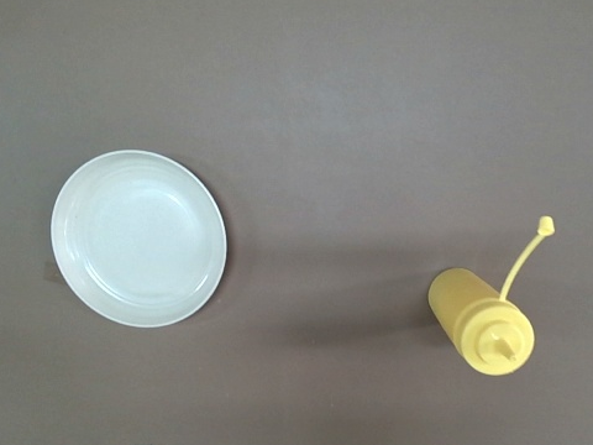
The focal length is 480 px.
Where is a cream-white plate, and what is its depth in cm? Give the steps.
Position in the image: (136, 226)
Edge pixels: (74, 173), (203, 303)
Size in the image = √((203 - 74)² + (303 - 173)²) = 183 px
Actual size ≈ 19.9 cm
Distance from the camera = focal length · actual size / size in the image = 480 · 19.9 / 183 = 52.2 cm
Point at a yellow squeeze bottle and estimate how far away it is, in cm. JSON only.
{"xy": [491, 331], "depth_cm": 39.2}
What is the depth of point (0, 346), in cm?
59.2
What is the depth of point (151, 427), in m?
0.611
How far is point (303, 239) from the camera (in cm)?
54.9
